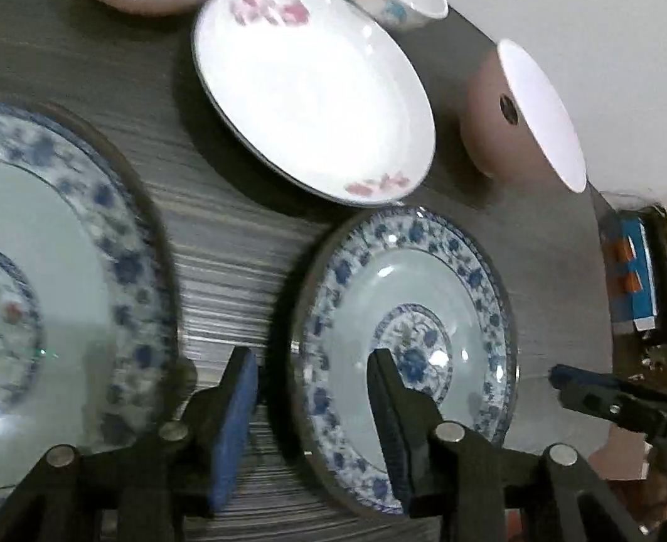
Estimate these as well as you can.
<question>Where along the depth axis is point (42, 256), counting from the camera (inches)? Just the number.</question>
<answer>5.4</answer>
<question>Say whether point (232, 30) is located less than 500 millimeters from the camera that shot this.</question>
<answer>yes</answer>
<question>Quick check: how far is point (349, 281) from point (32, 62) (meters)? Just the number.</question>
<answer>0.223</answer>
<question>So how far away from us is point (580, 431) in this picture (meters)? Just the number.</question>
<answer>0.426</answer>
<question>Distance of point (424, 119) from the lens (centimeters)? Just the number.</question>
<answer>27.6</answer>
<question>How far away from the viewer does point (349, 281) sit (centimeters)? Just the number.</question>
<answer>21.9</answer>
